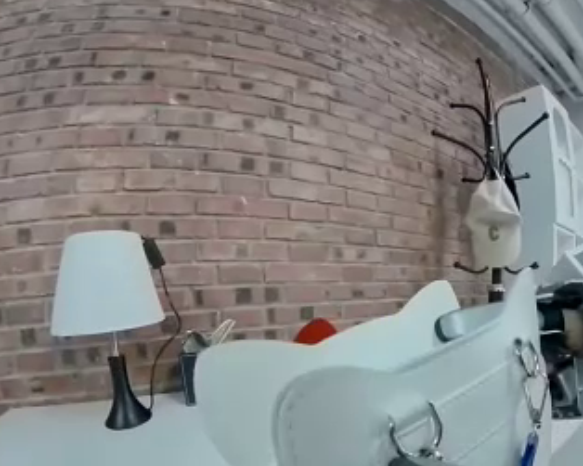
Which lies at a shorter distance from the camera: point (379,78) or point (474,416)?
[A] point (379,78) [B] point (474,416)
B
Who is nearer to the camera, point (108,440) or point (479,296)?
[A] point (479,296) [B] point (108,440)
B
Give an estimate of the distance between point (353,182) and point (145,294).
[A] 31 cm [B] 67 cm
B
How far from the camera would you say point (353,182) is?
[A] 189 cm [B] 92 cm
B
